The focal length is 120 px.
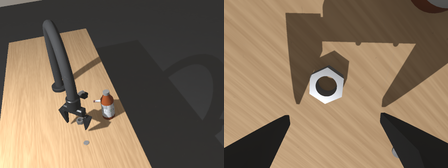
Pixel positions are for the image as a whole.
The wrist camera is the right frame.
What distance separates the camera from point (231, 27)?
11.9cm

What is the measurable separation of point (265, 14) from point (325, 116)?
0.123 meters

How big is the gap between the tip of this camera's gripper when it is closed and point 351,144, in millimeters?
54

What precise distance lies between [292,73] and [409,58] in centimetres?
12.3

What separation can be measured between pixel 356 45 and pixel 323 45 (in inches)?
1.31

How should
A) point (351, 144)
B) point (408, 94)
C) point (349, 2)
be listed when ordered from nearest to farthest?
point (349, 2)
point (408, 94)
point (351, 144)

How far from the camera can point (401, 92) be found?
0.133 metres

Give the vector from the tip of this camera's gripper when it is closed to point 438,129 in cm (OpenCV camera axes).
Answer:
(12.4, 1.8, 1.8)

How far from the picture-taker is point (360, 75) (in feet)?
0.423

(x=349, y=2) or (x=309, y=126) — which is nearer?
(x=349, y=2)

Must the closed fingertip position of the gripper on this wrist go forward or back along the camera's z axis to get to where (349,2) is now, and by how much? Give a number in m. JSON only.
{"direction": "back", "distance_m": 0.018}

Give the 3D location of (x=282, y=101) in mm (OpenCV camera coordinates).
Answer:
(-63, 20, 140)

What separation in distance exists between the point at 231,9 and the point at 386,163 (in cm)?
25.0

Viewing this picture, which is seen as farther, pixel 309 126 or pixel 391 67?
pixel 309 126

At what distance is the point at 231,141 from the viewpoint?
0.159m

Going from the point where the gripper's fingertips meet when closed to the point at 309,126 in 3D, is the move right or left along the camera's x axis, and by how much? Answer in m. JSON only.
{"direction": "left", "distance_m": 0.032}

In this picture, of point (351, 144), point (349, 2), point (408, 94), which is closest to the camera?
point (349, 2)

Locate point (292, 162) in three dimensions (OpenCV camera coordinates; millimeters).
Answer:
(-60, 110, 167)

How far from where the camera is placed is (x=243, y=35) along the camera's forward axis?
0.395 feet

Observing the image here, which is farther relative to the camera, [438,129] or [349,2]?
[438,129]

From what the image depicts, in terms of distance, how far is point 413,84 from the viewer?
0.130 meters

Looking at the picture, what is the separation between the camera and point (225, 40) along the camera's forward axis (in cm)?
12.2

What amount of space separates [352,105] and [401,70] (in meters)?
0.066

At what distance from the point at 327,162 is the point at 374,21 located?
0.594 feet

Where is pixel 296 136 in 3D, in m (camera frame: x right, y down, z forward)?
(-0.050, 0.067, 0.154)

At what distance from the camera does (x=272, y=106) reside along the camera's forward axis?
0.143 meters

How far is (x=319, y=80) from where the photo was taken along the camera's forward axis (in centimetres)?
13.2
